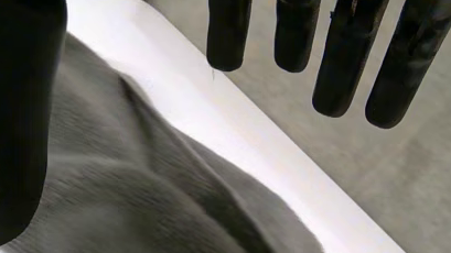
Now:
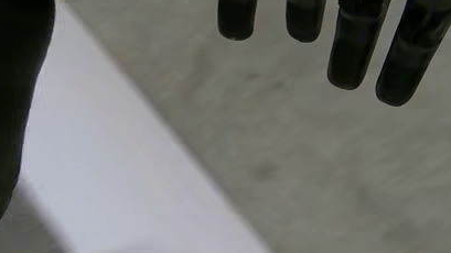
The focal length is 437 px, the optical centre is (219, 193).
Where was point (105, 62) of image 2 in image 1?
[306, 161]
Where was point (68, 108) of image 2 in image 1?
[308, 227]
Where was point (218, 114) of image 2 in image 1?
[442, 210]
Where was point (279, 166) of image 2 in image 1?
out of view
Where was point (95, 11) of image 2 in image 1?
[287, 109]
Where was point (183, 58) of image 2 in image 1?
[393, 151]
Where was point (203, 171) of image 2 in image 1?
out of view
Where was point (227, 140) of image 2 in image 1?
out of view
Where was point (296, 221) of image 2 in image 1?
out of view
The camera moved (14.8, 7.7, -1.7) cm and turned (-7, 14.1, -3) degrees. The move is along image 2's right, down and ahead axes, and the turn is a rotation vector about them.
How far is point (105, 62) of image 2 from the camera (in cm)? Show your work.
Same point in image 1: (306, 161)
Lens distortion: small
Without the rotation = (306, 161) rotated by (7, -14.1, 3) degrees = (201, 109)
Parallax in x = 201 - 105 = 96 px
Pixels from centre = 201 - 219 = -18 px
Depth = (focal length × move right - pixels from centre × move ahead) / parallax = (437 × 14.8 - (-18) × (-1.7)) / 96 = (6467.6 - 30.6) / 96 = 6437 / 96 = 67.1 cm
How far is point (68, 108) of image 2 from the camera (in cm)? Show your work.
Same point in image 1: (308, 227)
Lens distortion: small
Without the rotation = (308, 227) rotated by (7, -14.1, 3) degrees = (199, 175)
Parallax in x = 199 - 68 = 131 px
Pixels from centre = 199 - 219 = -20 px
Depth = (focal length × move right - pixels from centre × move ahead) / parallax = (437 × 14.8 - (-20) × (-1.7)) / 131 = (6467.6 - 34) / 131 = 6433.6 / 131 = 49.1 cm
